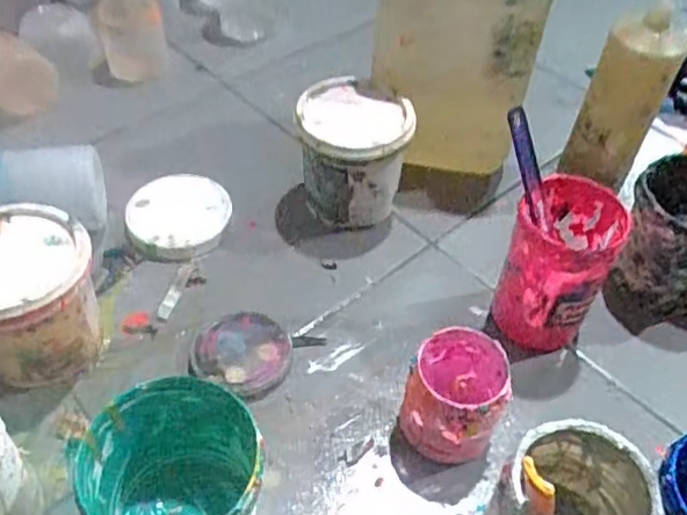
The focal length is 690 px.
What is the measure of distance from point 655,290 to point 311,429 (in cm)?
37.2

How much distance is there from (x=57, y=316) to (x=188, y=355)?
144mm

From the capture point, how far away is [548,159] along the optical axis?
881 mm

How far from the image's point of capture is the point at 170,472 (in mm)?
542

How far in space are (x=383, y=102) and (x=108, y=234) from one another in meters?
0.332

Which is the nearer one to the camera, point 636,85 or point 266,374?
point 266,374

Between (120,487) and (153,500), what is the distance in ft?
0.097

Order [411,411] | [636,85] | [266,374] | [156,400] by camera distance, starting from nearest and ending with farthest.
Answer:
[156,400] → [411,411] → [266,374] → [636,85]

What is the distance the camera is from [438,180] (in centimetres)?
80.7

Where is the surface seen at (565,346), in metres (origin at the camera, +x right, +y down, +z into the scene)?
(0.225, 0.090, 0.699)

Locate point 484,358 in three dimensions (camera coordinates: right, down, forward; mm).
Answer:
(128, 92, 629)

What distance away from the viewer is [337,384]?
2.160 feet

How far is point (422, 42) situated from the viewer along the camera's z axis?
739 millimetres

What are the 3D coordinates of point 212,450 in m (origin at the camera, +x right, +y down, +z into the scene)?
(-0.102, 0.151, 0.541)

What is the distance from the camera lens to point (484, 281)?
0.741 metres

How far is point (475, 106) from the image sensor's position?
752 millimetres

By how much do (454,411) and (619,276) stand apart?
282mm

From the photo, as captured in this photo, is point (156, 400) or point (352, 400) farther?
point (352, 400)

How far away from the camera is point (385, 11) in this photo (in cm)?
67.2

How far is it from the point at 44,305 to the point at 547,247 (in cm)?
42.0

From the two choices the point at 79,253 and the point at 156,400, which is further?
the point at 79,253

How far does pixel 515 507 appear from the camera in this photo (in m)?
0.452

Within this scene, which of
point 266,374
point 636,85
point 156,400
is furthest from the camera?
point 636,85
